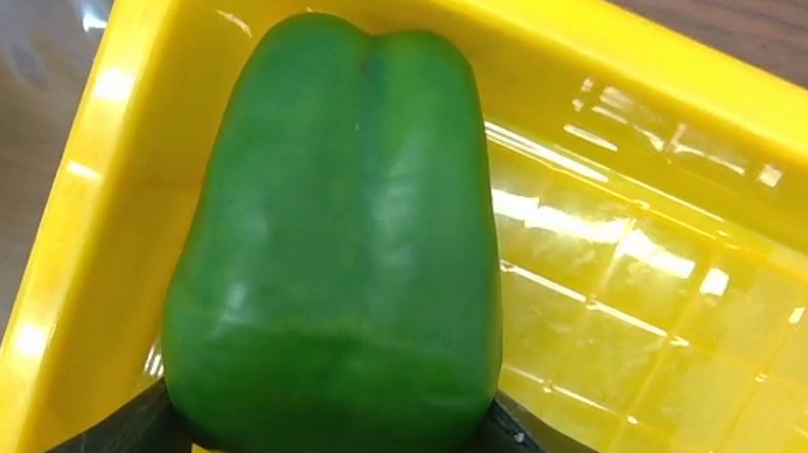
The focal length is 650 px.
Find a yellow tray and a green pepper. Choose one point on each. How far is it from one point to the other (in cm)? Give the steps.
Yellow tray: at (670, 182), depth ≈ 16.2 cm
Green pepper: at (332, 313), depth ≈ 11.0 cm
Difference in the image plane ≈ 9.1 cm
Depth difference = 16.2 - 11.0 = 5.2 cm
Distance = √(difference in the image plane² + depth difference²) = √(9.1² + 5.2²) = 10.5 cm
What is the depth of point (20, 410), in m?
0.131
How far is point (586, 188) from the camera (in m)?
0.172
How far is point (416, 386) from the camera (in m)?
0.112
